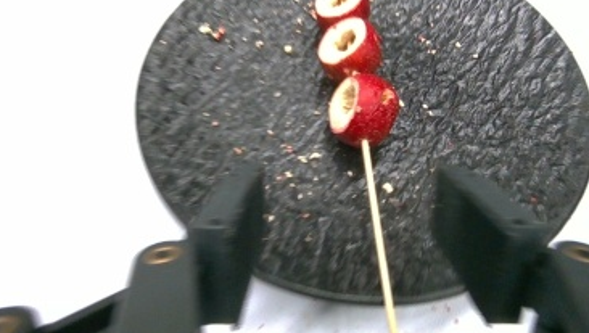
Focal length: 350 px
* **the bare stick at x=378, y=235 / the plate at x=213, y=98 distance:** 10 cm
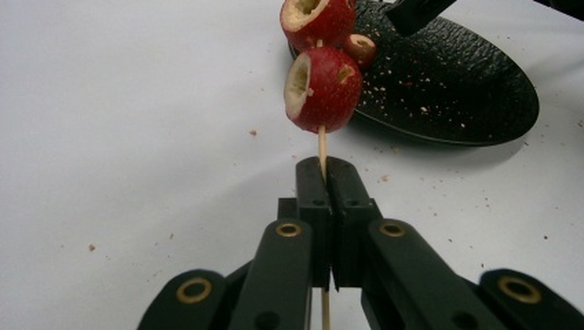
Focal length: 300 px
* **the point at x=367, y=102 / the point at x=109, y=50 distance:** 20 cm
